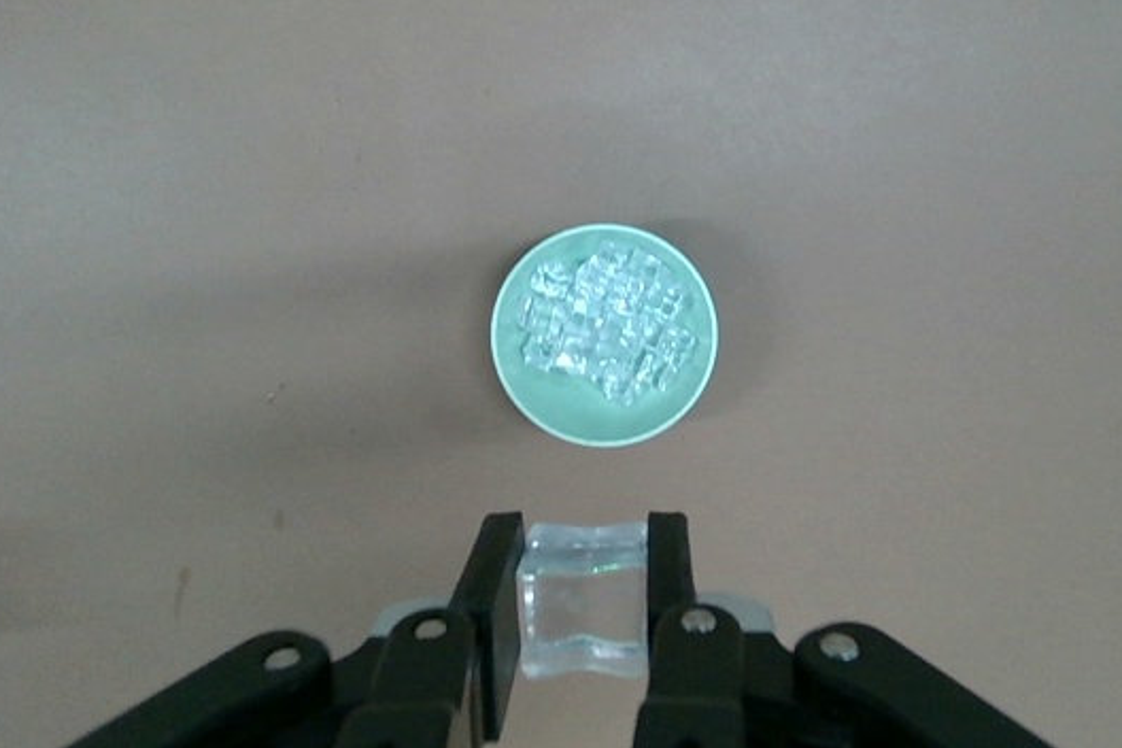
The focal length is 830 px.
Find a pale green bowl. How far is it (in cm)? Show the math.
Position in the image: (559, 402)
Edge pixels: (491, 334), (717, 334)
Apparent size = 717 − 491 = 226 px
True size ≈ 13.5 cm
Distance from the camera = focal length × true size ÷ apparent size = 830 × 13.5 ÷ 226 = 49.6 cm
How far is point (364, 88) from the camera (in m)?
0.519
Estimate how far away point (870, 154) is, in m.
0.530
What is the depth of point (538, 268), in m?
0.506
